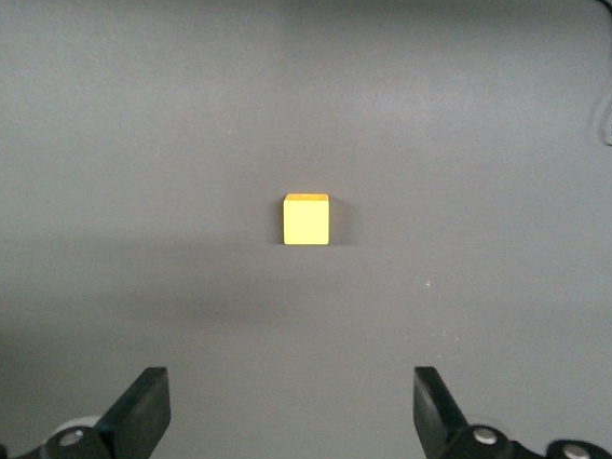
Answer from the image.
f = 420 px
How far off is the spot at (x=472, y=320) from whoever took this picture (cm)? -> Looks like 54.3 cm.
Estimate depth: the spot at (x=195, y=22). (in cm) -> Roughly 46.9 cm.
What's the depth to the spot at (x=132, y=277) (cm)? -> That's 53.7 cm.
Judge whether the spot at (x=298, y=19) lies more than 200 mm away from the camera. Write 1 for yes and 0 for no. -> 1
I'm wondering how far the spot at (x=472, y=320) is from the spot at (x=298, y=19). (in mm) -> Roughly 426 mm in a straight line.
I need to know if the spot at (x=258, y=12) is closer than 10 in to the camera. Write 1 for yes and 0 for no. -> 0
